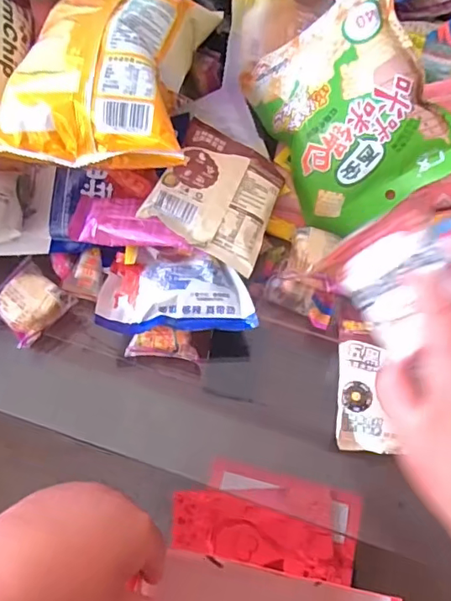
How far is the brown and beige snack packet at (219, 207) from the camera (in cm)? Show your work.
Opposite edges: (148, 194), (258, 256)
Actual size ≈ 9.3 cm
Size in pixels = √((258 - 148)² + (256 - 194)²) = 126 px
Focal length ≈ 520 px
Distance from the camera = focal length × actual size / size in pixels = 520 × 9.3 / 126 = 38.4 cm
